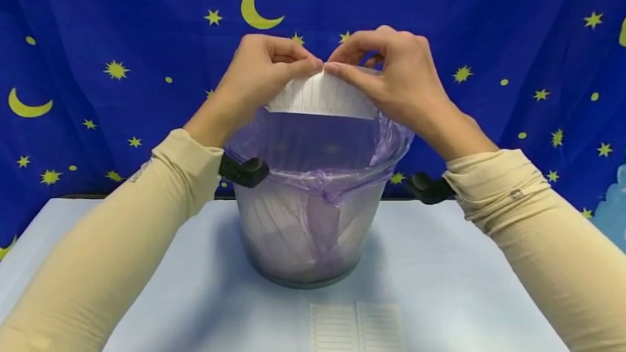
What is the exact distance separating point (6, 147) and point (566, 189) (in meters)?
1.031

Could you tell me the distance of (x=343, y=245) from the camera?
0.614 metres

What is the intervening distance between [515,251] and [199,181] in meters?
0.281

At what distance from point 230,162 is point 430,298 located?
0.449 meters

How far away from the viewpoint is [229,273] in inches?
25.99

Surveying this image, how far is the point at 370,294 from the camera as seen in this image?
64.6 centimetres

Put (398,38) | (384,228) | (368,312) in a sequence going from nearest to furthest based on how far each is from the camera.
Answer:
(398,38)
(368,312)
(384,228)

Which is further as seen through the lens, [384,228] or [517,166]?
[384,228]

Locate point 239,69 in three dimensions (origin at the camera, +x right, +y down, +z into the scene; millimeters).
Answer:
(-75, -120, 395)

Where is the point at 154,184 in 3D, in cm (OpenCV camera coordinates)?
(-13.7, 0.8, 33.1)

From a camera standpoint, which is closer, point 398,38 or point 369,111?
point 398,38

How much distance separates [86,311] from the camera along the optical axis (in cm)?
27.3

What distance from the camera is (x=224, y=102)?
37.5cm

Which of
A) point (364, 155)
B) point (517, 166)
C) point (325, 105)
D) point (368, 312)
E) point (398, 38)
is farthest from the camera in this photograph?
point (364, 155)

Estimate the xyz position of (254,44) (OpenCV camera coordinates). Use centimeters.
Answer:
(-6.2, -15.5, 41.5)

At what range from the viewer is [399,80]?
1.235ft

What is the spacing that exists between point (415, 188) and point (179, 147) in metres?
0.238

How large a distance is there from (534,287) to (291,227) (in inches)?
12.22

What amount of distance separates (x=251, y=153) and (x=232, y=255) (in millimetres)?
220

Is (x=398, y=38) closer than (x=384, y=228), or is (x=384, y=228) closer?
(x=398, y=38)

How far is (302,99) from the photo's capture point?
443 millimetres

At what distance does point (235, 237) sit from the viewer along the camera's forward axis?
0.733m

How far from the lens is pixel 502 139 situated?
2.799 feet
